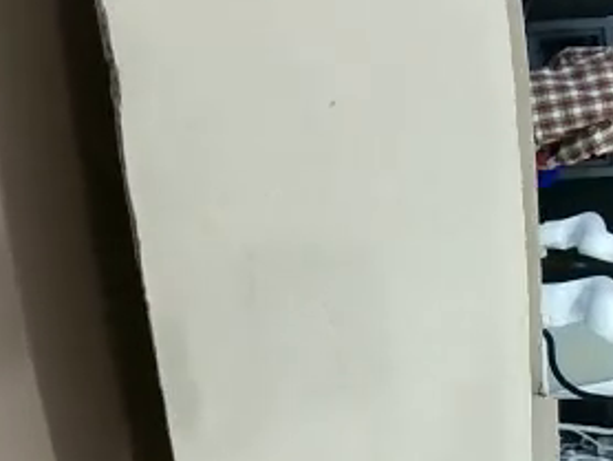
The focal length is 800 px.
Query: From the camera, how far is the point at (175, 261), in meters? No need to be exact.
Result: Approximately 0.16m
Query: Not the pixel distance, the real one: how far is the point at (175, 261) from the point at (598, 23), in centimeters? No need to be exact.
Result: Approximately 449cm
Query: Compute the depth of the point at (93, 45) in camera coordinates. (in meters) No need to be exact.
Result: Approximately 0.20m
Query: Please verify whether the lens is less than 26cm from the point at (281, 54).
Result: Yep
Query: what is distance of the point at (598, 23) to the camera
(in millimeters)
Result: Approximately 4170mm
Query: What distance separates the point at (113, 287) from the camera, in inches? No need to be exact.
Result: Approximately 8in
